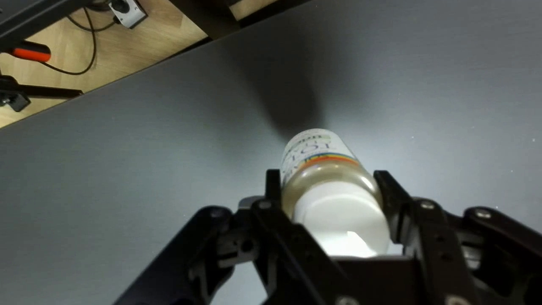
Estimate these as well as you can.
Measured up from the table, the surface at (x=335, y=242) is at 176 millimetres.
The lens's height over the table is 297 millimetres.
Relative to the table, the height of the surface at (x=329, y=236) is 176 millimetres.
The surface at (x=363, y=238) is 175 millimetres above the table.
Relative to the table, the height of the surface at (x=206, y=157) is 0 millimetres.
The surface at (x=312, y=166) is 153 millimetres above the table.
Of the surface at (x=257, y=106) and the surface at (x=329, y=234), the surface at (x=257, y=106) is lower.
